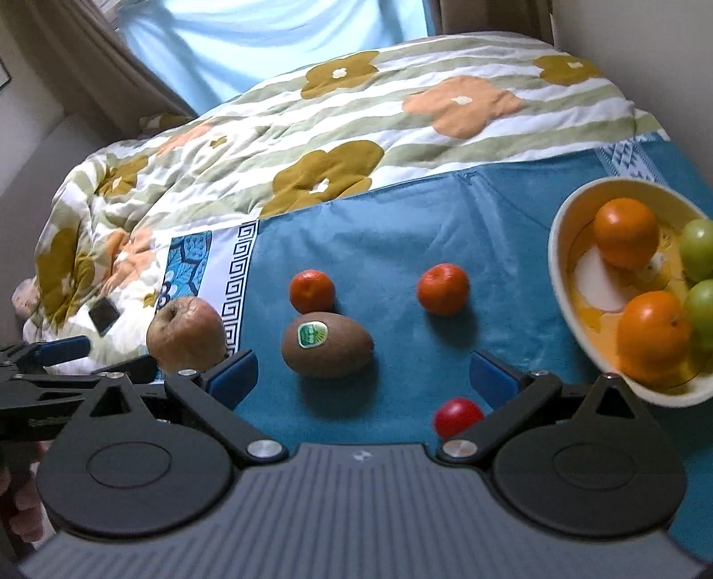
> Sweeping across the picture rightward, which of the brown kiwi or the orange at pixel (624,226) gets touched first?
the brown kiwi
> Knock the brown kiwi into the orange at pixel (624,226): which way does the orange at pixel (624,226) go on camera, left or right?
right
> To crop the orange at pixel (624,226) out of the photo while keeping the brown kiwi, which edge should you trim from: top or bottom?
top
> If detections are sorted by top-left-origin y in descending order, which comes first, the orange at pixel (624,226) or the brown kiwi?
the brown kiwi
